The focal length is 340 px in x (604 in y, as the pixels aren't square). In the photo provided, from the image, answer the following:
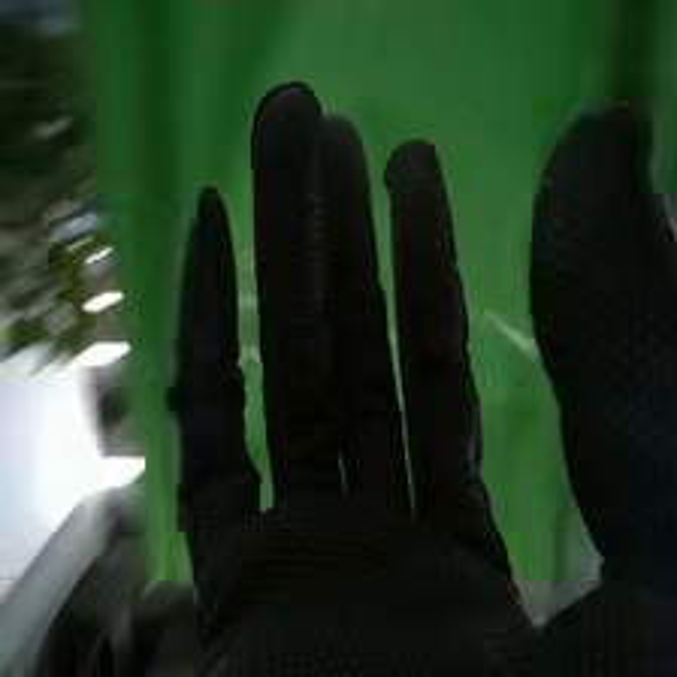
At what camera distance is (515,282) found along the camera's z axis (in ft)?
3.972

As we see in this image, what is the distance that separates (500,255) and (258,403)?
93.2 cm

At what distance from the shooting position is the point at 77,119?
2.279m

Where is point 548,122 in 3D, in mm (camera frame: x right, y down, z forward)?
(696, -406, 1142)

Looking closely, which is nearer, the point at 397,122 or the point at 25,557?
the point at 397,122

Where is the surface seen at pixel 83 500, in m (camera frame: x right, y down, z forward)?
(-2.446, 0.872, 3.196)

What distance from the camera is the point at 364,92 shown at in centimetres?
112.9

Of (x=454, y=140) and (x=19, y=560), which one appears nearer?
(x=454, y=140)

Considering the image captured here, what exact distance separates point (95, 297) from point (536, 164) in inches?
108.90

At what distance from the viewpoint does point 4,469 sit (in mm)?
2537

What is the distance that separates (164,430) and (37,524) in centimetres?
247.0

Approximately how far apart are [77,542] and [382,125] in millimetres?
3575

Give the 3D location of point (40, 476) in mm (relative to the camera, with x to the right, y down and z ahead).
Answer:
(-2493, 652, 2801)

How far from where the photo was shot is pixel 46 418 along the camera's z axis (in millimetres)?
2826

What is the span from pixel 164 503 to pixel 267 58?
1028mm

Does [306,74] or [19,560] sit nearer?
[306,74]

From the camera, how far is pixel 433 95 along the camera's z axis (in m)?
1.109

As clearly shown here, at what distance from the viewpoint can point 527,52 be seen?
1.104 m

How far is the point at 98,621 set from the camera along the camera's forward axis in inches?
114.12

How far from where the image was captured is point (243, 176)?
1.188 metres

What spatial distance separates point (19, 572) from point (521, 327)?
3.673 metres
